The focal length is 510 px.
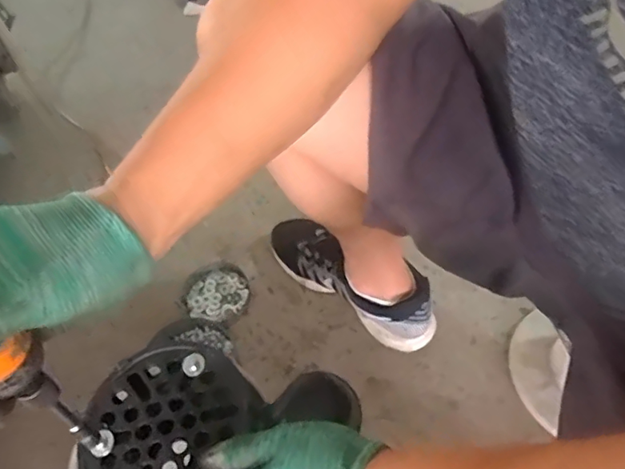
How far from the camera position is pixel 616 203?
267 millimetres

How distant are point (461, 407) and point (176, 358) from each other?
0.423m

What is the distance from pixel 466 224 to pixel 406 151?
85 millimetres

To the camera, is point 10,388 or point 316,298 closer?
point 10,388

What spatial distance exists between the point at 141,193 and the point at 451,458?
24.1cm

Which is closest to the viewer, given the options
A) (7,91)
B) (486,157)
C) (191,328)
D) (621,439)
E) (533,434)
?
(621,439)

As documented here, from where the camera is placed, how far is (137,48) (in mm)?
1192

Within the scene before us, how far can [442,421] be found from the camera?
0.691 m

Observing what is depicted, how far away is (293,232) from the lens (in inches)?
32.81

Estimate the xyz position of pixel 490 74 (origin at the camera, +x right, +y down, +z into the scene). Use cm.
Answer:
(14.3, -13.0, 40.3)

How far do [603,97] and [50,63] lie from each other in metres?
1.152

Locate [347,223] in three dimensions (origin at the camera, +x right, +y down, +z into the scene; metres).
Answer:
(0.038, -0.013, 0.553)

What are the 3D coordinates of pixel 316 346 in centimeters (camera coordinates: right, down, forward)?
(0.6, 16.4, 76.4)

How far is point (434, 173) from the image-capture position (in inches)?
16.93

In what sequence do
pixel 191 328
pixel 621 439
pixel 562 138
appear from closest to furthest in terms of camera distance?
pixel 621 439, pixel 562 138, pixel 191 328

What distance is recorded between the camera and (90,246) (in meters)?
0.261

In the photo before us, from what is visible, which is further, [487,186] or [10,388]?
[487,186]

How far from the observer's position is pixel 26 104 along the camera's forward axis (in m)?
1.038

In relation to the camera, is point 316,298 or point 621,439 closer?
point 621,439

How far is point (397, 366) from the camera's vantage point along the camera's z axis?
733 mm

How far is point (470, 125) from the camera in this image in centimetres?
41.2

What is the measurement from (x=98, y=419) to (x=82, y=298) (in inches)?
8.04

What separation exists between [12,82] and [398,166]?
95.4cm
